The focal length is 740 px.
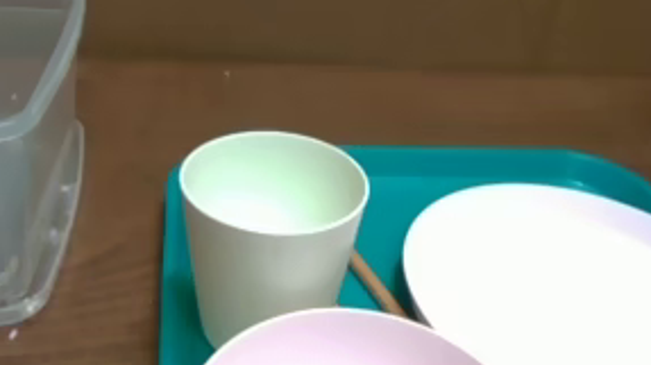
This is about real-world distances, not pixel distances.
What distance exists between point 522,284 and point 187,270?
174 mm

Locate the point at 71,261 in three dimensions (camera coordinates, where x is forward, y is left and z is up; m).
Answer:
(0.371, 0.130, -0.040)

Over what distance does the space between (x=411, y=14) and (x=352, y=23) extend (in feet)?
0.165

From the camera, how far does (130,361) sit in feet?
1.052

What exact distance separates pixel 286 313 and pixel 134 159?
209mm

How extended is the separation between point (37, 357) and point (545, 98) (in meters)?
0.461

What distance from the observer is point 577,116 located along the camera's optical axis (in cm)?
60.1

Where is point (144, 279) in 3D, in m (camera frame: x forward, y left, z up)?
(0.368, 0.092, -0.049)

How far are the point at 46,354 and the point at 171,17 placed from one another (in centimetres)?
34.0

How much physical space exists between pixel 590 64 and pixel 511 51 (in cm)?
7.8

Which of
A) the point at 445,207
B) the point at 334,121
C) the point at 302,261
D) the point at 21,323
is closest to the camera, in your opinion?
the point at 302,261

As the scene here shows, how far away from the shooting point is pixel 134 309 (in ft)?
1.142

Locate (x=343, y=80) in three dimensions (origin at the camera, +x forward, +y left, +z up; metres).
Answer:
(0.605, -0.014, 0.084)

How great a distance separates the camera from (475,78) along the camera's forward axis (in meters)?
0.642

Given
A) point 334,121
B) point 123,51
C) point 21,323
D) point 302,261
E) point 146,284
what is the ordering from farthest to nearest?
point 123,51, point 334,121, point 146,284, point 21,323, point 302,261

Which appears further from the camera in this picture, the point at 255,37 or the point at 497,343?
the point at 255,37

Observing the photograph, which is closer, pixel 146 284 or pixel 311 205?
pixel 311 205

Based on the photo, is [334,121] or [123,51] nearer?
[334,121]

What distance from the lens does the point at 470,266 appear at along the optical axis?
0.398 m

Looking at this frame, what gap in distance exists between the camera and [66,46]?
34.1cm

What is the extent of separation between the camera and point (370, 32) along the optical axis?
0.622 metres

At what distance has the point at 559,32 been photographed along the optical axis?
2.129ft

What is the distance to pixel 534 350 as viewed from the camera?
35.2 cm
